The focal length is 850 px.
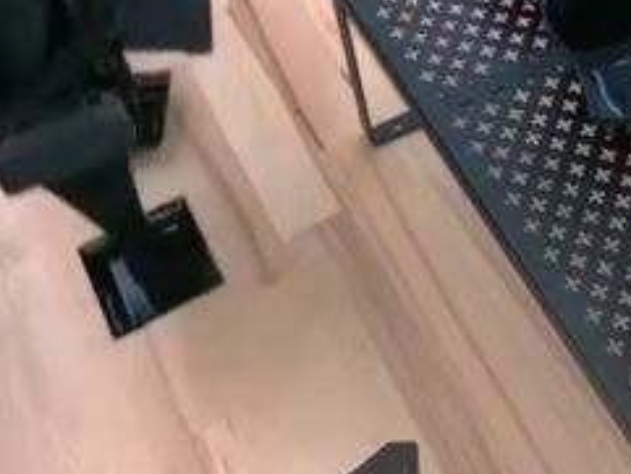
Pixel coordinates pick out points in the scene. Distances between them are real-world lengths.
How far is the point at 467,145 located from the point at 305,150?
207 millimetres

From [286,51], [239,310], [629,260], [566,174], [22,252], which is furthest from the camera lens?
[286,51]

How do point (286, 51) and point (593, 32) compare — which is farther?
point (286, 51)

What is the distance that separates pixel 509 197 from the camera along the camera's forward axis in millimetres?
362

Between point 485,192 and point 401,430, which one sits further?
point 401,430

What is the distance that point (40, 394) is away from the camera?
0.512 metres

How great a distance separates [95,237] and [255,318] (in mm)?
124

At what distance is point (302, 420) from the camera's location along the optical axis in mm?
469

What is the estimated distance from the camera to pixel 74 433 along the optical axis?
493mm

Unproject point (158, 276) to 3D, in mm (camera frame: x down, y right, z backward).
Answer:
(25, -93, -539)

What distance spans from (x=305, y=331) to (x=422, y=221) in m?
0.100

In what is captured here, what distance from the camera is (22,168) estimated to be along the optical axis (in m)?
0.359

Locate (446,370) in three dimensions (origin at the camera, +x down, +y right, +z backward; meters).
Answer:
(0.075, 0.074, -0.467)

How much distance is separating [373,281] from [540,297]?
0.594ft

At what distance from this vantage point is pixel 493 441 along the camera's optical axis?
0.439 meters

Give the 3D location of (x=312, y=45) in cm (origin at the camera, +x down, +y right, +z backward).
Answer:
(-13.3, 0.1, -62.4)

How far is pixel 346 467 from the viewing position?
0.448m

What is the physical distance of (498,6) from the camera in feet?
1.385

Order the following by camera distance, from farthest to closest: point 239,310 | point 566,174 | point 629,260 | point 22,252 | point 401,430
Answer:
point 22,252 → point 239,310 → point 401,430 → point 566,174 → point 629,260

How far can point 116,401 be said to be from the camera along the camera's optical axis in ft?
1.639

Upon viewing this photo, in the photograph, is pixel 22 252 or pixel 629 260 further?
pixel 22 252

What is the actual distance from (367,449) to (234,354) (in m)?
0.099

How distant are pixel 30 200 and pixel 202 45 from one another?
0.720ft
